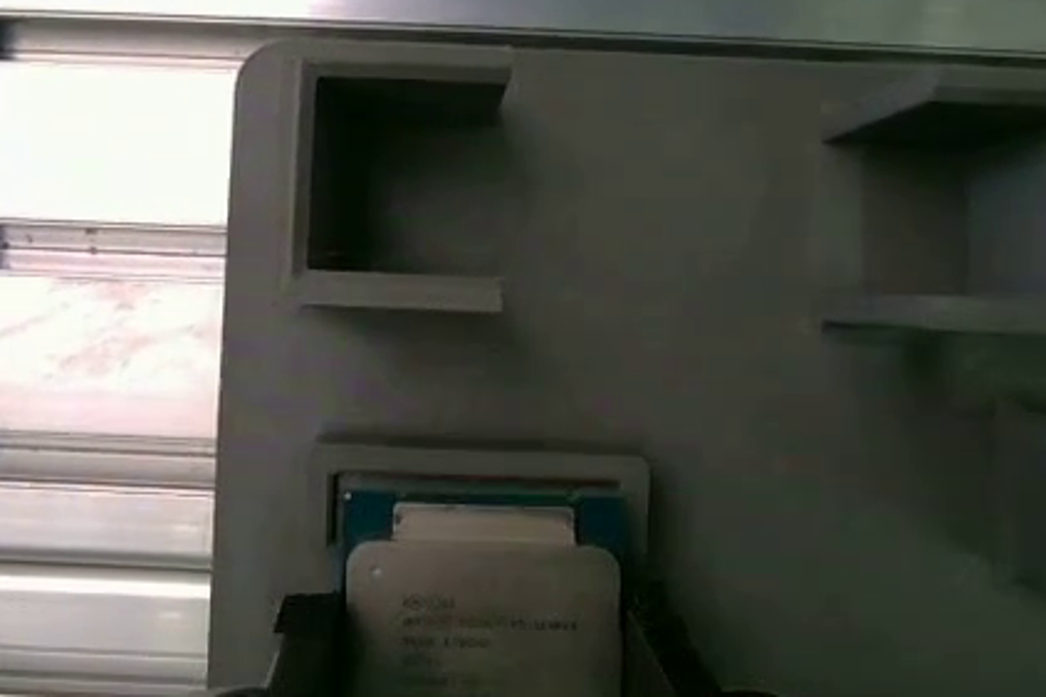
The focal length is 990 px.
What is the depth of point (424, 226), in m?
0.179
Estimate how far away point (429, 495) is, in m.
0.158
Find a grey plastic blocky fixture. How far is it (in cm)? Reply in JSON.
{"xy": [987, 194], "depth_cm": 17.1}
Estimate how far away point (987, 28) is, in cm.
18.7
